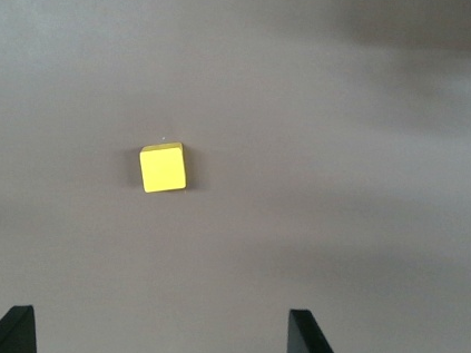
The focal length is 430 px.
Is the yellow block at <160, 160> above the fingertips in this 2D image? yes
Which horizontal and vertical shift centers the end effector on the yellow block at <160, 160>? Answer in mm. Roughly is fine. 25mm left, 22mm up
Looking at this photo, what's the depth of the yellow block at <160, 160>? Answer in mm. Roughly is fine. 509mm
